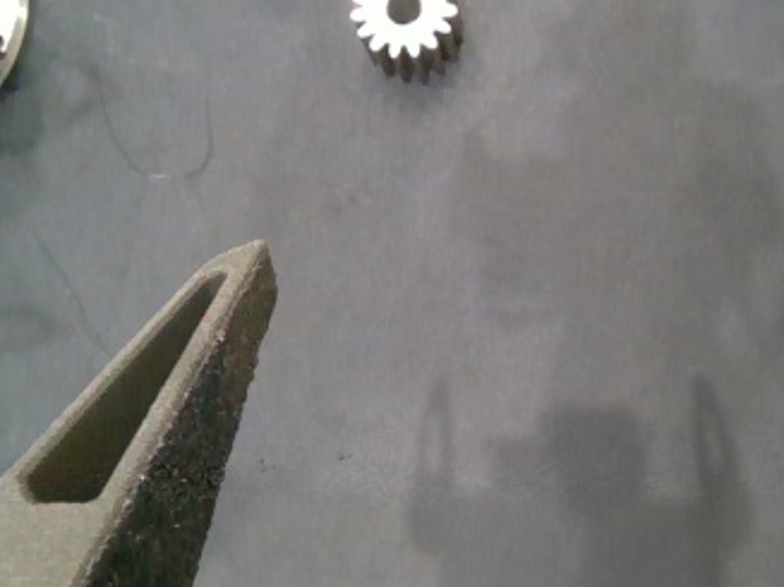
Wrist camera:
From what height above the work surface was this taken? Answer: 0.316m
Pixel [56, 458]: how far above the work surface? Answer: 0.233m
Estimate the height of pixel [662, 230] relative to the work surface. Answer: 0.000m
